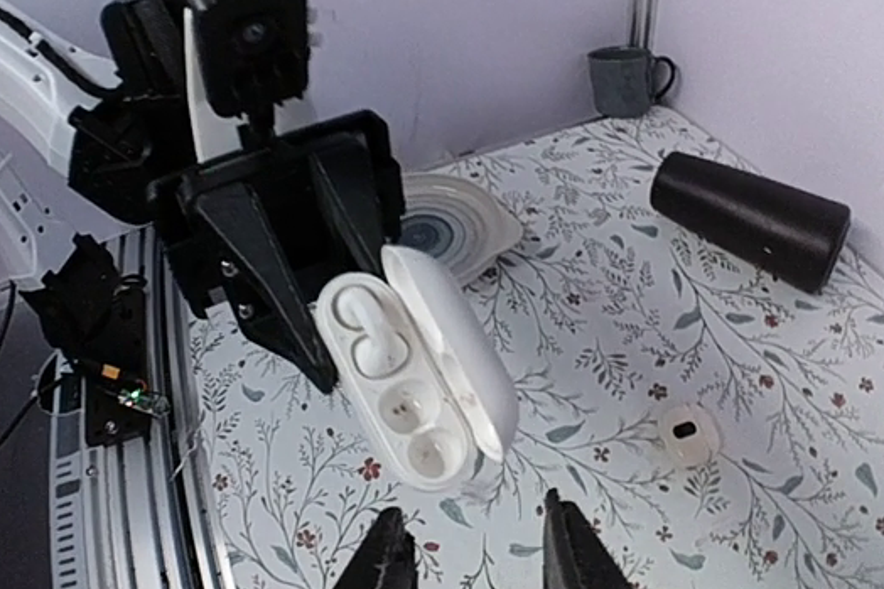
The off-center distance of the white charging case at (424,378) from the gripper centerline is 13 mm left.
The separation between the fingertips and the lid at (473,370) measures 52 mm.
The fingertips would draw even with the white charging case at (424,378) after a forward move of 57 mm.
